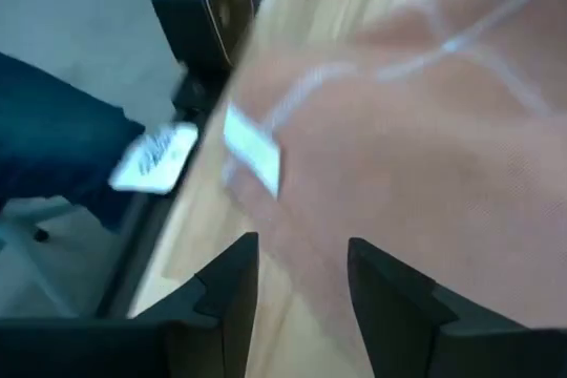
camera view, up or down, to get the fingers pointed at the white label
A) down
B) up
=> B)
I'd like the distance from the camera to the white label.
A) 0.061 meters
B) 0.099 meters
C) 0.038 meters
D) 0.161 meters
=> D)
Lateral offset direction of the white label relative to the TCP: left or right?
A) left
B) right
=> A)
